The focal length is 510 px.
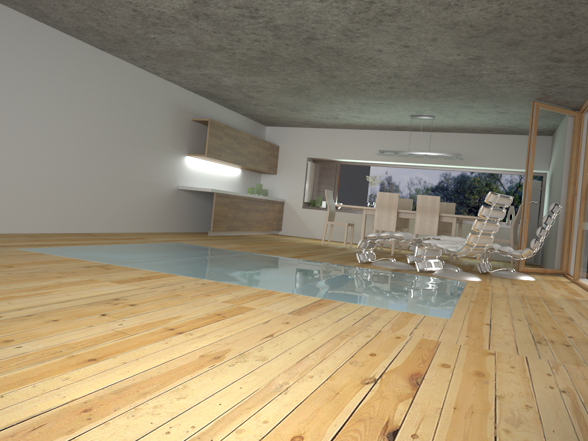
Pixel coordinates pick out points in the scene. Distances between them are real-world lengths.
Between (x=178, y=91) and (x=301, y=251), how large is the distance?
347 cm

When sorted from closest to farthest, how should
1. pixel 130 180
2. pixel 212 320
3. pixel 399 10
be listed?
pixel 212 320, pixel 399 10, pixel 130 180

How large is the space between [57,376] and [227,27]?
4.60m

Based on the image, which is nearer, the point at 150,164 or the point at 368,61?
the point at 368,61

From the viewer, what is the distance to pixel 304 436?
1297mm

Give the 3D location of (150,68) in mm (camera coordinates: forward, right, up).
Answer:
(7475, -2104, 2015)

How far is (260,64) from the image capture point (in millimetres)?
6706

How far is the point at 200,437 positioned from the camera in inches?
48.5

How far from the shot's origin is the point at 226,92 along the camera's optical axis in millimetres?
8632

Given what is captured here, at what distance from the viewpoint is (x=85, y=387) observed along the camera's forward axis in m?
1.47

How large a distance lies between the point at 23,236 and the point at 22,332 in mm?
4106

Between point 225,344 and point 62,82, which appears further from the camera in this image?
point 62,82

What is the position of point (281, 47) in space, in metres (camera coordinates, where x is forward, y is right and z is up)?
(5.95, -0.15, 1.84)

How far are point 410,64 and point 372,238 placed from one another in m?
2.14

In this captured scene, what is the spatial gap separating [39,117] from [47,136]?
250 mm

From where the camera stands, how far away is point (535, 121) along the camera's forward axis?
23.3 ft

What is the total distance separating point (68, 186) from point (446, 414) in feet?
19.7

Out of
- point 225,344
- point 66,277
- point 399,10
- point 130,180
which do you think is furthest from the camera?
point 130,180

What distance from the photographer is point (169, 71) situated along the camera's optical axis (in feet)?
24.8

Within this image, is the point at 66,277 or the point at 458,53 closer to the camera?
the point at 66,277

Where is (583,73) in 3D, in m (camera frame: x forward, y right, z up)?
(5.79, 3.29, 1.50)

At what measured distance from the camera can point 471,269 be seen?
7.12 m

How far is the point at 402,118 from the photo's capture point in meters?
9.35
